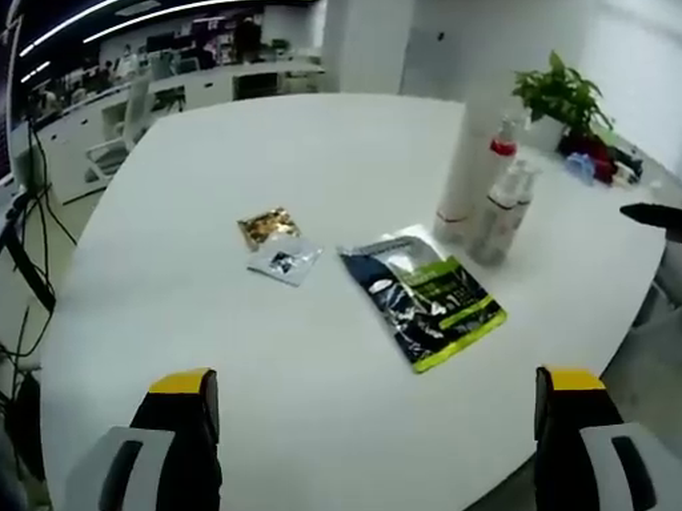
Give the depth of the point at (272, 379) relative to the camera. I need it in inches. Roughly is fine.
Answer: 8 inches.
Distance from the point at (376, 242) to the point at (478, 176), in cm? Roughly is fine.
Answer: 14 centimeters.
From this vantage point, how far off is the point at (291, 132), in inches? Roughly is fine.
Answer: 23 inches.
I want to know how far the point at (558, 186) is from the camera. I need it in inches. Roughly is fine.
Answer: 20 inches.
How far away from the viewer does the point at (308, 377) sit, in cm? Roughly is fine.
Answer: 20 centimeters.
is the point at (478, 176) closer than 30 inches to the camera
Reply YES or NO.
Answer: YES.
